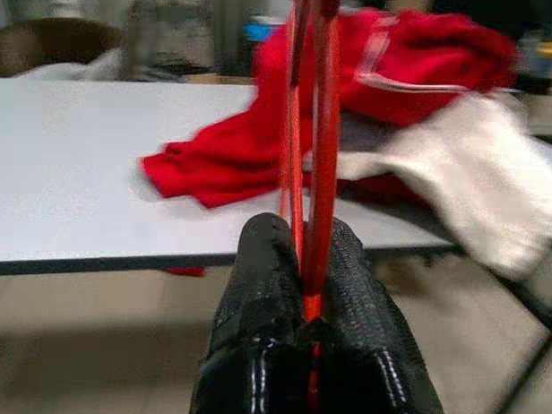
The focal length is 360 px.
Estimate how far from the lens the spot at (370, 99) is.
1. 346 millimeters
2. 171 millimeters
1. 346 millimeters
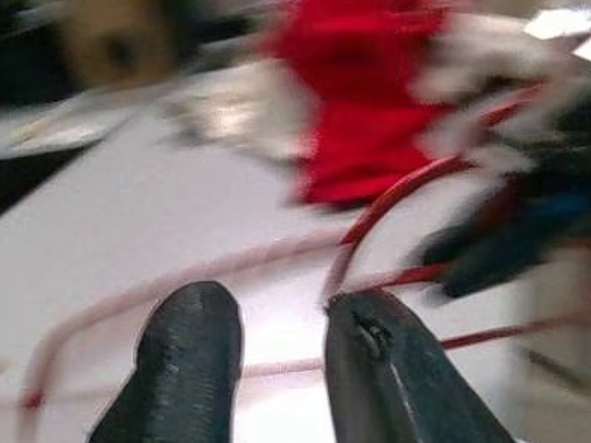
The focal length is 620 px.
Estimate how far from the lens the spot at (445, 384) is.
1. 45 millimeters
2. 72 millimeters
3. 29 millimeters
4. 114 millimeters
2. 72 millimeters
